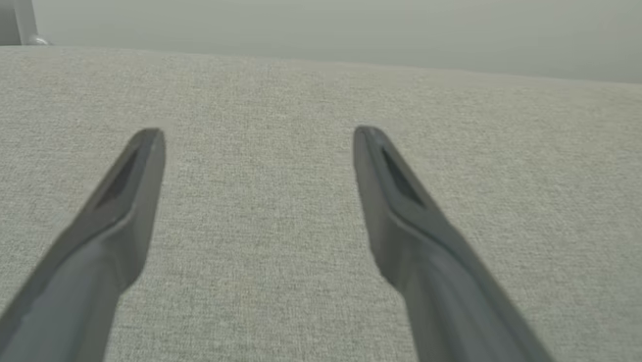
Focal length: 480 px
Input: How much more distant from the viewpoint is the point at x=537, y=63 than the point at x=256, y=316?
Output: Estimated 51.2 centimetres.
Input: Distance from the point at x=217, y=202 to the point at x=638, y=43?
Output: I get 72.2 centimetres.
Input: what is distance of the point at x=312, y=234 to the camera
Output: The depth is 27.9 centimetres.
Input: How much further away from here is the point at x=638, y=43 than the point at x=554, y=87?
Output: I'd say 24.6 centimetres.
